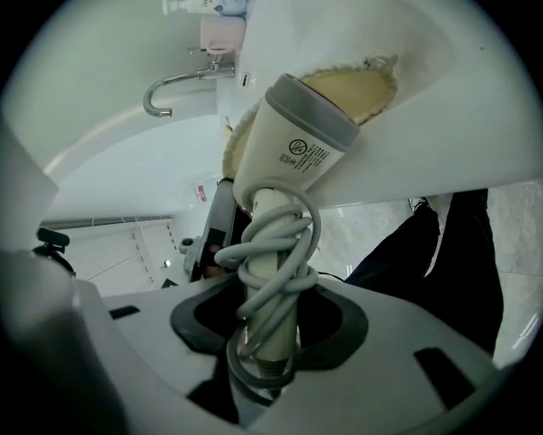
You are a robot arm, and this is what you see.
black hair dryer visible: No.
